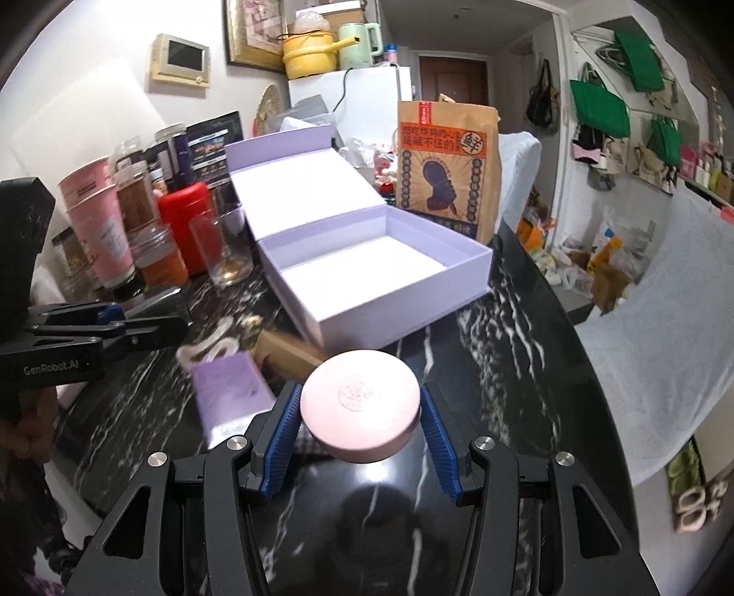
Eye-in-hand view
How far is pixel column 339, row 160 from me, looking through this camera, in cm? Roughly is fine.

roughly 50 centimetres

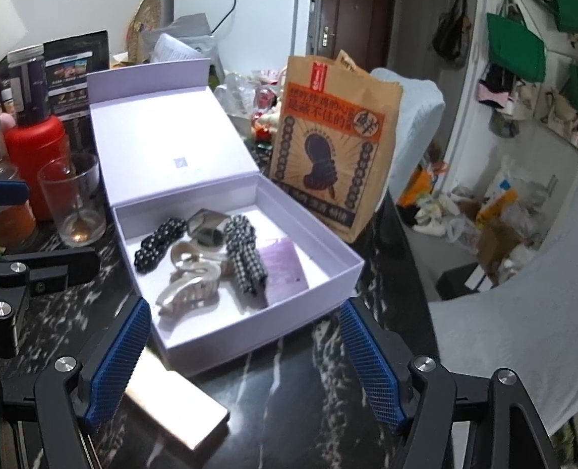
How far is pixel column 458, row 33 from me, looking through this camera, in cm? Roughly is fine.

roughly 158 centimetres

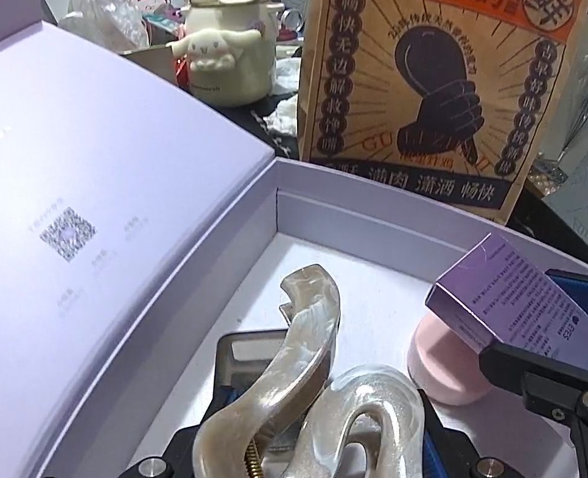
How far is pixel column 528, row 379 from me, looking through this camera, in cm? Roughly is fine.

roughly 10 centimetres

